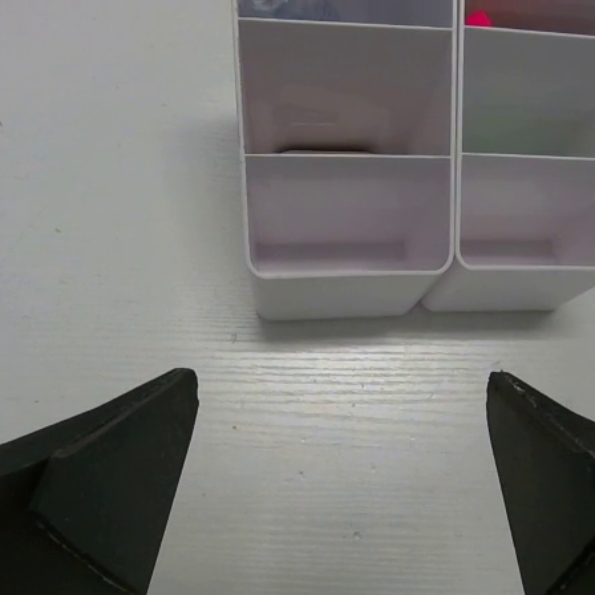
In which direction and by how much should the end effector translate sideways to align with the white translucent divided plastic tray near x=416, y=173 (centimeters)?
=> 3.1 cm right
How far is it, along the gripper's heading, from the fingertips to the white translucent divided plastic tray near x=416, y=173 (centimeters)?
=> 12.5 cm
